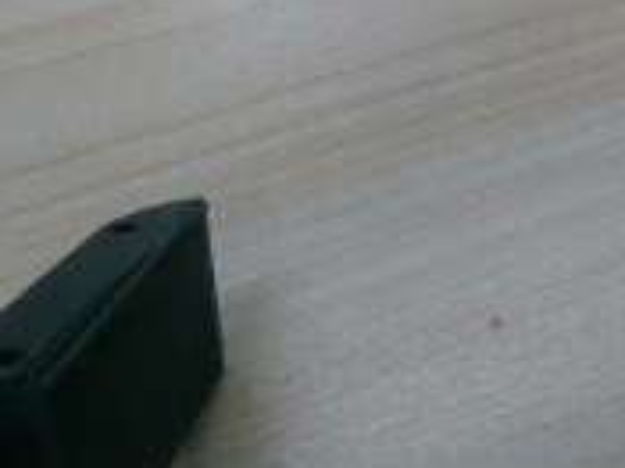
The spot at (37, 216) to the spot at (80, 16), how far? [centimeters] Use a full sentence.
Between the spot at (37, 216) and the spot at (80, 16), the distance is 3.8 centimeters.
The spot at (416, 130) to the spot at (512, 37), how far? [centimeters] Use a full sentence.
Between the spot at (416, 130) and the spot at (512, 37), the distance is 2.4 centimeters.
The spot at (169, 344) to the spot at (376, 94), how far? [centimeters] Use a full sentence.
Between the spot at (169, 344) and the spot at (376, 94), the distance is 5.8 centimeters.
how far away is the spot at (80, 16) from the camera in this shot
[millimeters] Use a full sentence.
In this image, the depth of the spot at (80, 16) is roughly 140 millimeters.
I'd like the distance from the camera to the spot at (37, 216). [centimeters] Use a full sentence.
The camera sees the spot at (37, 216) at a depth of 12.4 centimeters.
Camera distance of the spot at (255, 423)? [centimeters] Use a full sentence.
The spot at (255, 423) is at a depth of 10.5 centimeters.
